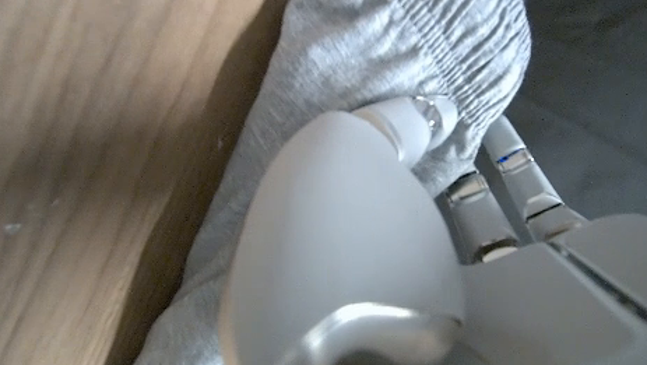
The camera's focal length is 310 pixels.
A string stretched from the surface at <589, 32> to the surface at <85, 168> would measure 0.72 m.
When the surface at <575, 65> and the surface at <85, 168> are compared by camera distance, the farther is the surface at <575, 65>.
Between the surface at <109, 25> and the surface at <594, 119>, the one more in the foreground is the surface at <109, 25>.
